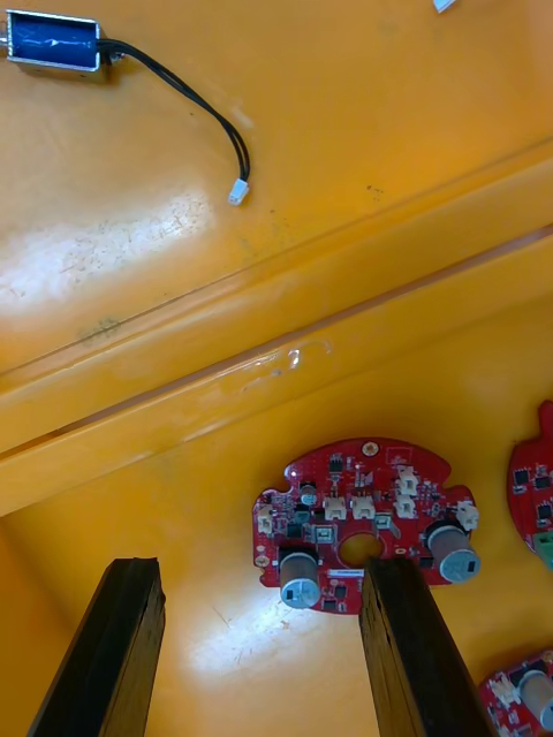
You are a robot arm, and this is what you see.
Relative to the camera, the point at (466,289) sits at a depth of 0.117 m.
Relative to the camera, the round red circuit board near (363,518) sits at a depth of 0.186 m.
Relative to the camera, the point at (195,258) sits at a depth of 0.178 m.
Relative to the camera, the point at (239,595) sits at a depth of 0.206 m.
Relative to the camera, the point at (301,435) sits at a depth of 0.191 m.
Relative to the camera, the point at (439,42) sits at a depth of 0.163 m.
